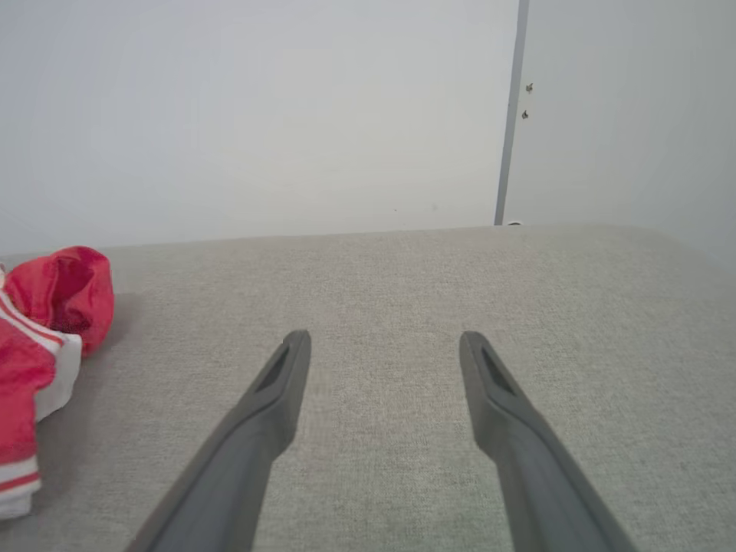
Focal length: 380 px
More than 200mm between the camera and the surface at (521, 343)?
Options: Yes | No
Yes
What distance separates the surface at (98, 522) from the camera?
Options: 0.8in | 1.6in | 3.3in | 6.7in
6.7in
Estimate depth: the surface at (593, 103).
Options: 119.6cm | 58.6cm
58.6cm
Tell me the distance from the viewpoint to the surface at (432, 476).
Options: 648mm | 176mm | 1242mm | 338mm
176mm
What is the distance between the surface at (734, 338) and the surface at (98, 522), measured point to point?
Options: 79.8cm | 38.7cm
38.7cm
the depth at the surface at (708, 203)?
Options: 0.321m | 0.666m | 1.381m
0.666m
